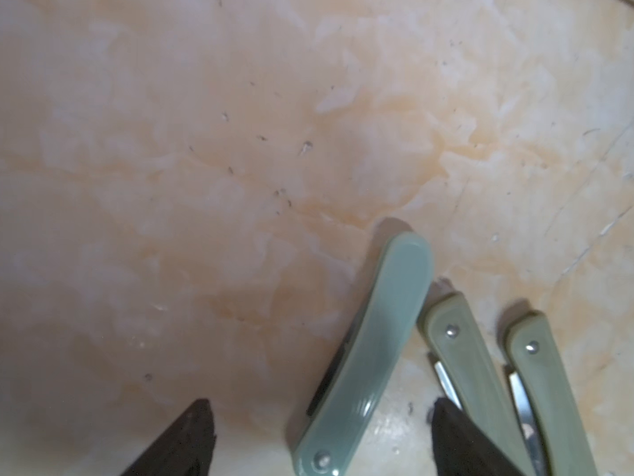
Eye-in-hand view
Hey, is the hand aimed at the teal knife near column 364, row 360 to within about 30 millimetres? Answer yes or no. yes
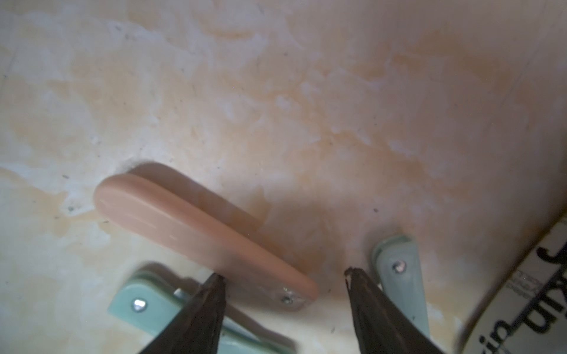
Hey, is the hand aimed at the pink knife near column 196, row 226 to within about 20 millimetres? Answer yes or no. no
